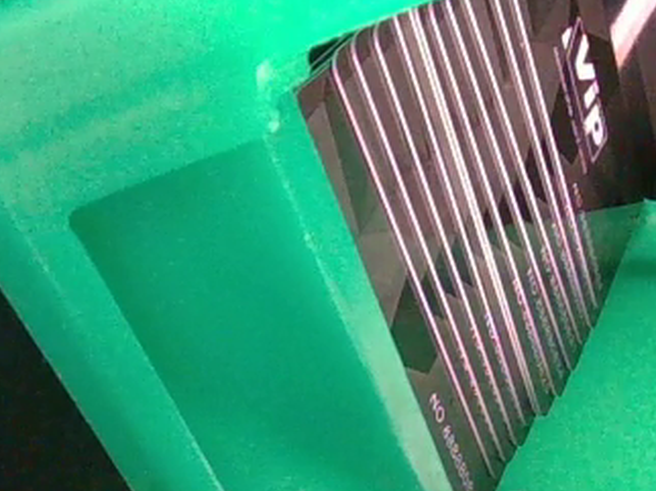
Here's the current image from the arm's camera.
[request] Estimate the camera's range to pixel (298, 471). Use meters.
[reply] 0.08 m
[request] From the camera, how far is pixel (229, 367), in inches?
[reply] 3 in
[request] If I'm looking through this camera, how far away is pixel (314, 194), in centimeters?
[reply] 7 cm
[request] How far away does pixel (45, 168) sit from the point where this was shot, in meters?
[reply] 0.06 m
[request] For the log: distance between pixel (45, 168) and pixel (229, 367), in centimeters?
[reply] 2 cm
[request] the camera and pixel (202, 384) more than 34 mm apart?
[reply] yes
